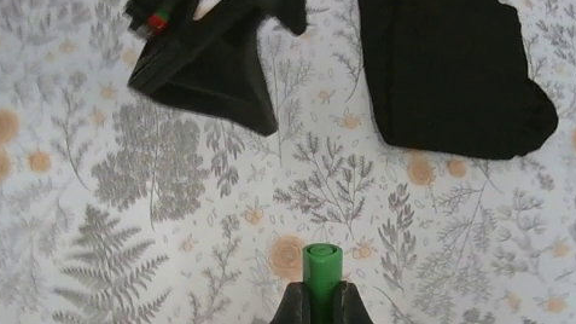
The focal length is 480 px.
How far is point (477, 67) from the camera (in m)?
0.51
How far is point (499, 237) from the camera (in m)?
0.47
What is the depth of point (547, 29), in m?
0.57
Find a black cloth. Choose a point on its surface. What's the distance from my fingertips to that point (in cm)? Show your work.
Where the fingertips would meet: pixel (325, 295), depth: about 14.9 cm
Black cloth: pixel (446, 64), depth: about 50.7 cm
Forward = object depth - fingertip depth = 50.7 - 14.9 = 35.8 cm
Right of the fingertips: about 12.6 cm
Down from the fingertips: about -20.0 cm
Distance = sqrt(forward^2 + right^2 + down^2) = sqrt(35.8^2 + 12.6^2 + (-20.0)^2) = 42.9 cm
